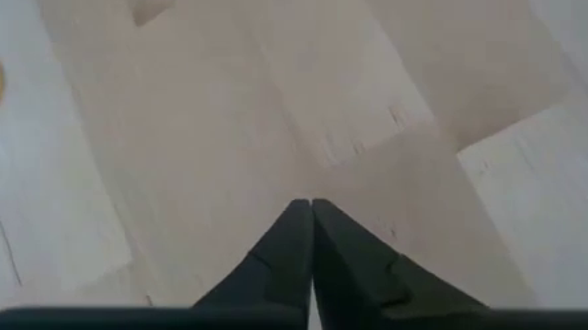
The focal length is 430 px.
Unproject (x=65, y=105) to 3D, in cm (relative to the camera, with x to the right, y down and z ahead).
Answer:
(-11.1, -2.9, 20.3)

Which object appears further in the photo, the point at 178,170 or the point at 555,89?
the point at 178,170

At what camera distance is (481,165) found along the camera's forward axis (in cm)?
15.4

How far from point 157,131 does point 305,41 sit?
76 mm

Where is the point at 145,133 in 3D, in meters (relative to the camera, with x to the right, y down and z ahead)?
(-0.067, -0.014, 0.190)

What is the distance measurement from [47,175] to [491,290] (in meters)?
0.199

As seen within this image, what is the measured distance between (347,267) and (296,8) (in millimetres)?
129

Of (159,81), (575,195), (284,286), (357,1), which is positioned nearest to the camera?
(284,286)

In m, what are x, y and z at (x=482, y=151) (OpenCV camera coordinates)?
(0.066, -0.005, 0.154)

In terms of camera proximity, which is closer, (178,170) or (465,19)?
(465,19)

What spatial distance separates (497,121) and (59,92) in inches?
7.64

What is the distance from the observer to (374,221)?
16.3cm

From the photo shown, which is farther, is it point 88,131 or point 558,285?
point 88,131

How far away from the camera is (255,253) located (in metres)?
0.074

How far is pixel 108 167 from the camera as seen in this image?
195mm

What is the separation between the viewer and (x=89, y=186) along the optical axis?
0.646 feet

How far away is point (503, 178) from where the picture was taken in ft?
0.498

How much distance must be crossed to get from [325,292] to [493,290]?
3.48 inches

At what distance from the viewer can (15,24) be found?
0.700 ft

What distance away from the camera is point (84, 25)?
202 millimetres

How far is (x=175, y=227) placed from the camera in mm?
184

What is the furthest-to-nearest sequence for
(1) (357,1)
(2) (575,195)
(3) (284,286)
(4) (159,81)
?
(4) (159,81)
(1) (357,1)
(2) (575,195)
(3) (284,286)

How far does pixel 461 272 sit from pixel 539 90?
0.223 feet
